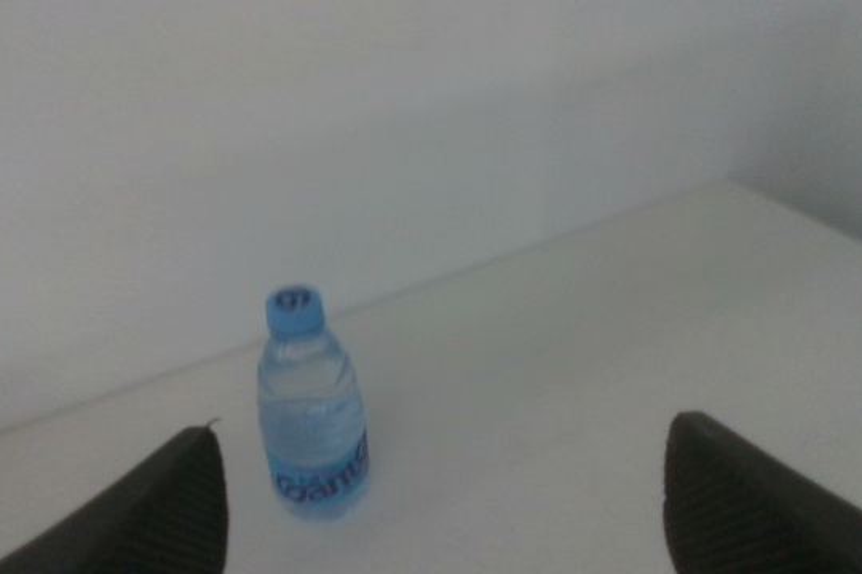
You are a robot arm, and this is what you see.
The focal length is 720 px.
[request] Tell me the sideways offset of the bottle relative to the end effector. Report lengths in cm. A rough figure will do.
[reply] left: 7 cm
[request] How far past the fingertips, in the pointing direction, is the bottle in cm? A rough figure will do.
[reply] around 26 cm
